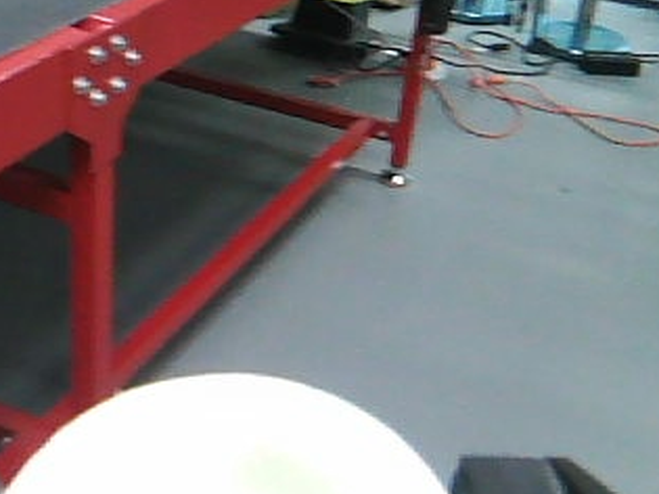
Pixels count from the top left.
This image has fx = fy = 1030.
Q: What's the camera depth reading for the point at (312, 243)?
1. 16 feet 2. 7 feet
A: 2
Q: What distance is the point at (465, 361) from the camera at?
1. 3 feet 2. 6 feet
A: 2
Q: With the point at (308, 457) as zero, what's the depth of the point at (469, 111)?
1. 60 feet 2. 32 feet 3. 17 feet 4. 9 feet
A: 4
Q: Which object lies further away from the lens, the point at (323, 354) or the point at (563, 225)?
1. the point at (323, 354) 2. the point at (563, 225)
A: 2
Q: How much distance separates the camera from the point at (34, 78)?
1. 6 feet 2. 3 feet
A: 2
Q: How far apart are the point at (469, 111) and the point at (34, 78) in real space, point to point?
1. 7 feet 2. 4 feet 3. 11 feet 4. 2 feet
A: 1
